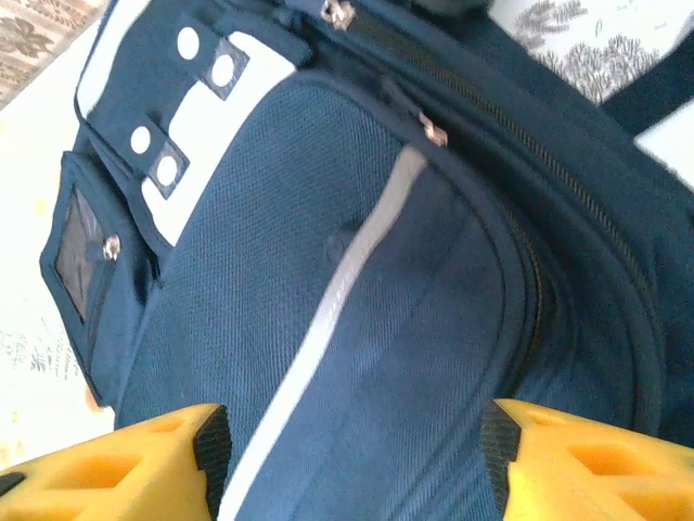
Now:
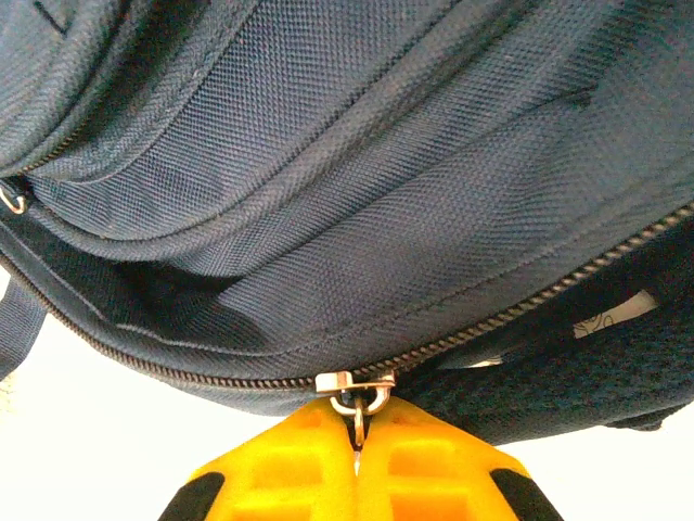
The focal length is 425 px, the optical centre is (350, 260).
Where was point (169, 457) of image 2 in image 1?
out of view
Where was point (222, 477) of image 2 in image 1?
on the gripper
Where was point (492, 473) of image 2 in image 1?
on the gripper
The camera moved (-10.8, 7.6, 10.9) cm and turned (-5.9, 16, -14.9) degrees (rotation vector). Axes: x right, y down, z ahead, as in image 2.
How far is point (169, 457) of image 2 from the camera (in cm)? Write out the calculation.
In image 1: out of view, so can't triangulate
Depth by eye ≈ 16.8 cm
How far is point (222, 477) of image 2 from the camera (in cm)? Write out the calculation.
In image 1: it moves with the camera, so can't triangulate
Depth by eye ≈ 6.2 cm
